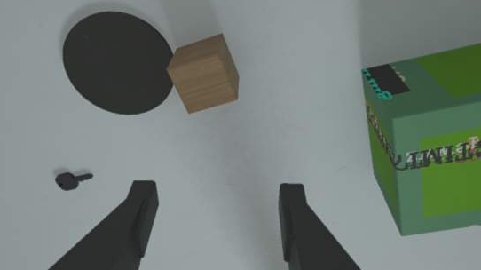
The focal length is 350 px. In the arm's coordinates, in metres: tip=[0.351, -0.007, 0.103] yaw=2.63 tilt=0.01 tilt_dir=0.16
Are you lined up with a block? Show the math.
Block: at (204, 74)
Where the gripper would land: (232, 55)
Error right in the image ≈ -0.017 m
Error up in the image ≈ 0.003 m
Image right, in the arm's axes = (cos(yaw), sin(yaw)) = (cos(2.63), sin(2.63)) = (-0.872, 0.490)
Image up, in the arm's axes = (-sin(yaw), cos(yaw)) = (-0.490, -0.872)
Move = error right × image right + error up × image up = -0.017 × (-0.872, 0.490) + 0.003 × (-0.490, -0.872) = (0.013, -0.011) m
Target = tip + move = (0.351, -0.007) + (0.013, -0.011) = (0.364, -0.018) m
Length of the move = √(0.013² + (-0.011)²) = 0.017 m
Lined up (within 0.02 m)? 0.017 < 0.02, so yes
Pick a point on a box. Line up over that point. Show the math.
Box: at (464, 134)
Where the gripper would land: (232, 55)
Error right in the image ≈ 0.147 m
Error up in the image ≈ -0.021 m
Image right, in the arm's axes = (cos(yaw), sin(yaw)) = (cos(2.63), sin(2.63)) = (-0.872, 0.490)
Image up, in the arm's axes = (-sin(yaw), cos(yaw)) = (-0.490, -0.872)
Move = error right × image right + error up × image up = 0.147 × (-0.872, 0.490) + (-0.021) × (-0.490, -0.872) = (-0.118, 0.090) m
Target = tip + move = (0.351, -0.007) + (-0.118, 0.090) = (0.233, 0.083) m
Length of the move = √((-0.118)² + 0.090²) = 0.148 m
Lined up to begin with (within 0.02 m)? 0.148 ≥ 0.02, so no
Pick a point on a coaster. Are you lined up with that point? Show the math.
Coaster: at (118, 62)
Where the gripper would land: (232, 55)
Error right in the image ≈ -0.090 m
Error up in the image ≈ -0.006 m
Image right, in the arm's axes = (cos(yaw), sin(yaw)) = (cos(2.63), sin(2.63)) = (-0.872, 0.490)
Image up, in the arm's axes = (-sin(yaw), cos(yaw)) = (-0.490, -0.872)
Move = error right × image right + error up × image up = -0.090 × (-0.872, 0.490) + (-0.006) × (-0.490, -0.872) = (0.081, -0.039) m
Target = tip + move = (0.351, -0.007) + (0.081, -0.039) = (0.432, -0.046) m
Length of the move = √(0.081² + (-0.039)²) = 0.090 m
Lined up (within 0.02 m)? 0.090 ≥ 0.02, so no
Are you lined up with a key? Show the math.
Key: at (71, 180)
Where the gripper would land: (232, 55)
Error right in the image ≈ -0.157 m
Error up in the image ≈ -0.134 m
Image right, in the arm's axes = (cos(yaw), sin(yaw)) = (cos(2.63), sin(2.63)) = (-0.872, 0.490)
Image up, in the arm's axes = (-sin(yaw), cos(yaw)) = (-0.490, -0.872)
Move = error right × image right + error up × image up = -0.157 × (-0.872, 0.490) + (-0.134) × (-0.490, -0.872) = (0.203, 0.040) m
Target = tip + move = (0.351, -0.007) + (0.203, 0.040) = (0.554, 0.033) m
Length of the move = √(0.203² + 0.040²) = 0.207 m
Lined up (within 0.02 m)? 0.207 ≥ 0.02, so no
